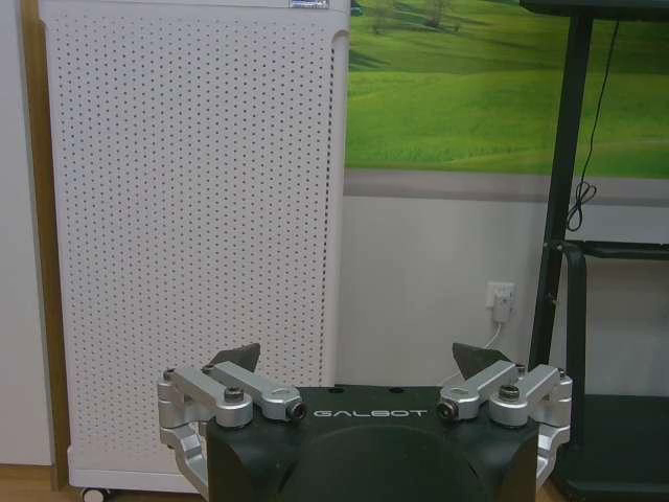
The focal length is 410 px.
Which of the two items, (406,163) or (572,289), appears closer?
(572,289)

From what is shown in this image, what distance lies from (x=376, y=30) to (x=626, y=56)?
0.733 metres

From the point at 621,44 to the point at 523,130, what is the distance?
0.358m

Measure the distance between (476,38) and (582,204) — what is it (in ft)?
1.964

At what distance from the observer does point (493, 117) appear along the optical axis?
1.229m

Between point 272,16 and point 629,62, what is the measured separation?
3.574 ft

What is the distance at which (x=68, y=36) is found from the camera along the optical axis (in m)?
0.735

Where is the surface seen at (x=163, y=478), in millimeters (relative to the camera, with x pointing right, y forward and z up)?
(-364, 869, -474)

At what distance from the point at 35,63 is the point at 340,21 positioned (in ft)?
1.974

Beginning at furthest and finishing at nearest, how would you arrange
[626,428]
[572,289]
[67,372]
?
[626,428] → [572,289] → [67,372]

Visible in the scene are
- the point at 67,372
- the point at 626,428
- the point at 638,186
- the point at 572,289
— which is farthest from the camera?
the point at 638,186

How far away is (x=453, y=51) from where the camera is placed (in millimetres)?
1205

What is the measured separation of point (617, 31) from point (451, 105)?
0.509 metres

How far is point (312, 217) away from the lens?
77.2 centimetres

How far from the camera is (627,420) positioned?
116.0cm

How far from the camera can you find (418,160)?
1.257 metres

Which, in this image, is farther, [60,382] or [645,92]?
[645,92]

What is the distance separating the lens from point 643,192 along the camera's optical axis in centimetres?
124.7

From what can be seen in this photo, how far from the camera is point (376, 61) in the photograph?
1218 mm

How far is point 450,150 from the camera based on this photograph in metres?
1.249

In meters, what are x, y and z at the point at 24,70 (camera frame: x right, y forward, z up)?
(-0.592, 0.782, 0.355)

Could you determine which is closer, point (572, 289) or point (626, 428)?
point (572, 289)

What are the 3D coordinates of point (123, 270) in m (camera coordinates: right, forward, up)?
(-0.410, 0.797, -0.028)
